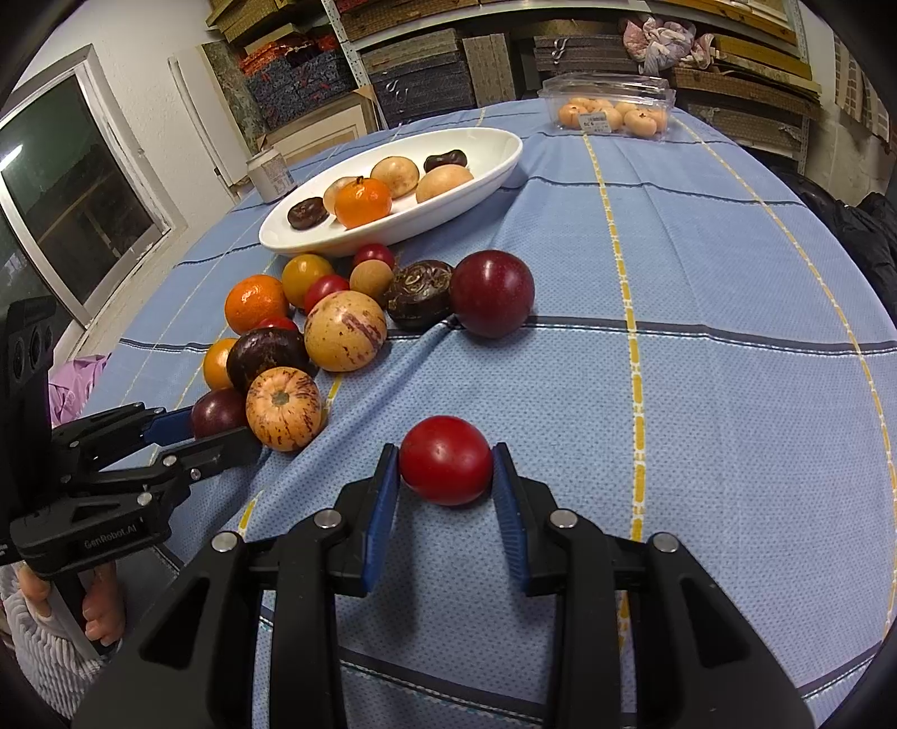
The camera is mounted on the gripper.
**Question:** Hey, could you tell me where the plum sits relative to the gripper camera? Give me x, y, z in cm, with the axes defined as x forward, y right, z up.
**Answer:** (14.4, -11.3, -2.2)

